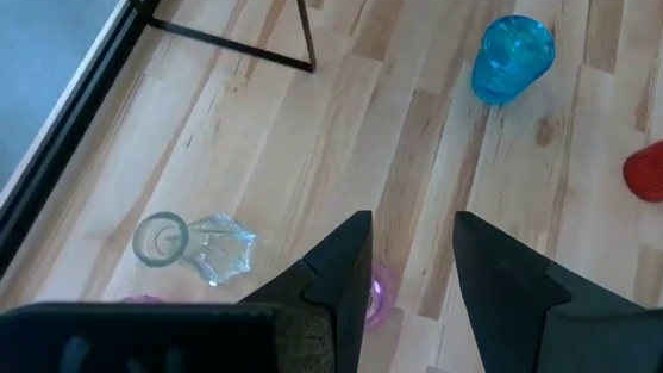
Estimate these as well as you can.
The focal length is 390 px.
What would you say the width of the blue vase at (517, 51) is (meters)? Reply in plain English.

Side to side, the width of the blue vase at (517, 51) is about 0.066 m.

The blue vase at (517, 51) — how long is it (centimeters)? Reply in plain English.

End to end, the blue vase at (517, 51) spans about 9.8 cm.

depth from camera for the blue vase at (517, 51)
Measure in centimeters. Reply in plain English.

Measured from the camera, the blue vase at (517, 51) is 35.8 cm away.

